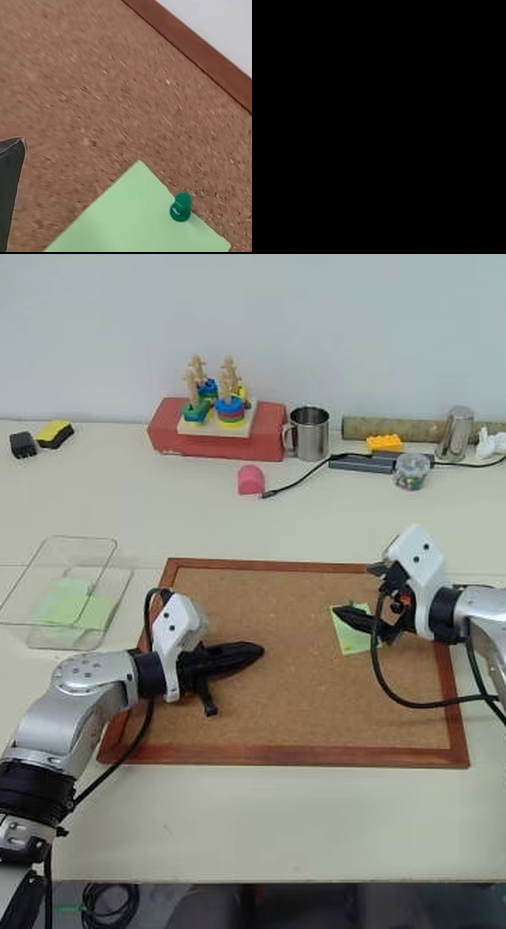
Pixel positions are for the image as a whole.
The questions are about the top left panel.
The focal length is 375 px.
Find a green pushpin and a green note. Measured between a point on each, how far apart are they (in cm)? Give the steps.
Green pushpin: at (181, 208), depth ≈ 14.5 cm
Green note: at (118, 245), depth ≈ 14.3 cm
Gap across the image ≈ 2.8 cm
Depth gap = 14.5 - 14.3 = 0.2 cm
Straight-line distance = sqrt(gap across the image^2 + depth gap^2) = sqrt(2.8^2 + 0.2^2) = 2.8 cm
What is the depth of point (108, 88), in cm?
19.6
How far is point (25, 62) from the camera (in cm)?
20.7
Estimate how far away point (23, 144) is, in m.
0.10
